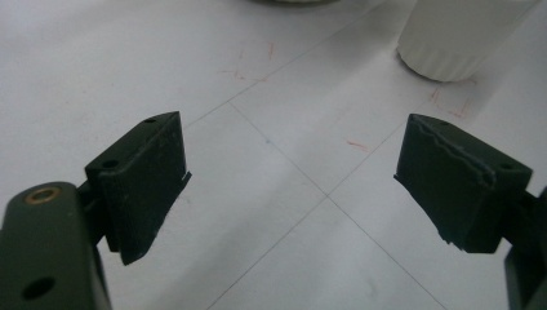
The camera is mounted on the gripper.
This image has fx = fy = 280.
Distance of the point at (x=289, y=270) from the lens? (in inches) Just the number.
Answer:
5.5
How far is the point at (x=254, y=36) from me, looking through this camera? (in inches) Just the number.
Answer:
8.9
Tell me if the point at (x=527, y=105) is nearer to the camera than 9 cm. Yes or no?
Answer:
no
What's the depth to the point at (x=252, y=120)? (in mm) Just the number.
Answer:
185
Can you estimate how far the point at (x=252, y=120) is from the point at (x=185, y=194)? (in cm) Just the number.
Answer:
6.4
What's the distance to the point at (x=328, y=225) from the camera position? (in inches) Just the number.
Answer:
6.0
